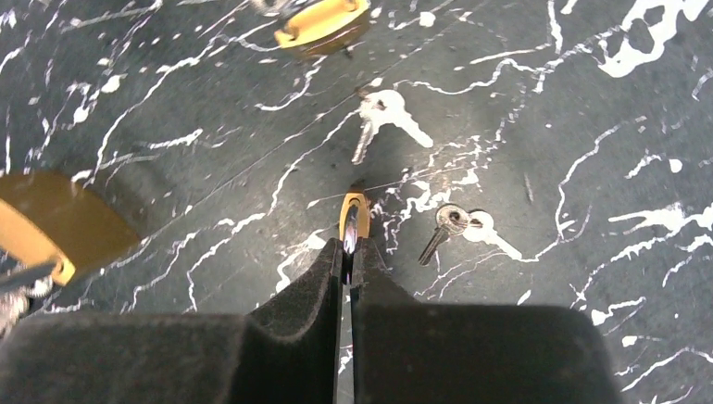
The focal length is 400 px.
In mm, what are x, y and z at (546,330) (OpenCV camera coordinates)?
(16, 11, 33)

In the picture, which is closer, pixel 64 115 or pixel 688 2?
pixel 688 2

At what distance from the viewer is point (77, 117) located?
20.0 cm

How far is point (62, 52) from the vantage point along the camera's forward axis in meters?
0.195

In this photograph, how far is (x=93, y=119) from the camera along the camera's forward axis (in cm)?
20.0

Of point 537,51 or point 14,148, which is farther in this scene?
point 14,148

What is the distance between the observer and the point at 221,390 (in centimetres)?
3.1

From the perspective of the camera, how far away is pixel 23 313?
0.720ft

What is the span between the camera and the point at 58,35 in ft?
0.637

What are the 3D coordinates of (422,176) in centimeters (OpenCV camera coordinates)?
(3.2, -1.2, 19.3)

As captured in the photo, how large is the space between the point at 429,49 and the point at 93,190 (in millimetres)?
180

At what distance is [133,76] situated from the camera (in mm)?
195

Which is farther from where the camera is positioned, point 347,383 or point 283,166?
point 283,166

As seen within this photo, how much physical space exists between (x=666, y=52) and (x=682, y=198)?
0.069 metres

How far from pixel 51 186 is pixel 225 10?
0.378 feet

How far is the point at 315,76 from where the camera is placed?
0.189 m

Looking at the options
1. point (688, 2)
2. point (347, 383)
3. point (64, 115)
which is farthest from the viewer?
point (64, 115)

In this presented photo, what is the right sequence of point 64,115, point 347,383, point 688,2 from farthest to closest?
1. point 64,115
2. point 688,2
3. point 347,383

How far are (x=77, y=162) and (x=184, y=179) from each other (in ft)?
0.182

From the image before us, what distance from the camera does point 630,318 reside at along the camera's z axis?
0.647 ft

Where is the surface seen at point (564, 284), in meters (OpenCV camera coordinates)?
(0.104, 0.042, 0.197)

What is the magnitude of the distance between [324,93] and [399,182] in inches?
2.17

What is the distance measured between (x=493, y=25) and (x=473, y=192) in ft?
0.252
